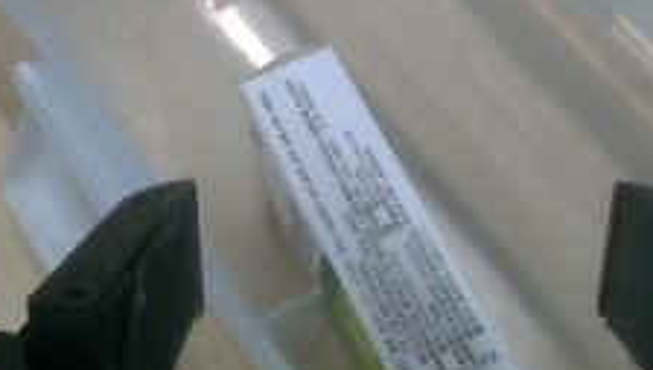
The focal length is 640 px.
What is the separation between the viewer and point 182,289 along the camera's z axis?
0.299ft

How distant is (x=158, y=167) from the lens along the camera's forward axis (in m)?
0.261

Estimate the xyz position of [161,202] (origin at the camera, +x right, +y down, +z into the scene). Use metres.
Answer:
(-0.023, 0.002, 0.091)

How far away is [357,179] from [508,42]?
0.534 ft

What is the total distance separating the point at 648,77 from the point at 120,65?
23.5 cm

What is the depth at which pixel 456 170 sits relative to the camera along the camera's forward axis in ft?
0.866

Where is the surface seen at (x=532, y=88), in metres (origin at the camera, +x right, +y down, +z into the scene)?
(0.091, -0.043, 0.278)

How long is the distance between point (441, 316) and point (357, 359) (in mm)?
25

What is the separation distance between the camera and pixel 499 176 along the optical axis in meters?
0.264

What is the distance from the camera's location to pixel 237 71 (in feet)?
0.907

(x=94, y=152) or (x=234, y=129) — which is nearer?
(x=94, y=152)

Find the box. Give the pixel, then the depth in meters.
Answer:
(389, 295), 0.147 meters

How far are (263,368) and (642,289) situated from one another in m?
0.084

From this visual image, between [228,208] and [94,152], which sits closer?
[94,152]

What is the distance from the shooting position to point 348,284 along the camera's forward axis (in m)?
0.148

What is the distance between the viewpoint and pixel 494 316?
24.4 centimetres

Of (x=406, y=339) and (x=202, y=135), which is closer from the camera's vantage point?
(x=406, y=339)

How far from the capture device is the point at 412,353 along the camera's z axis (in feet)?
0.468
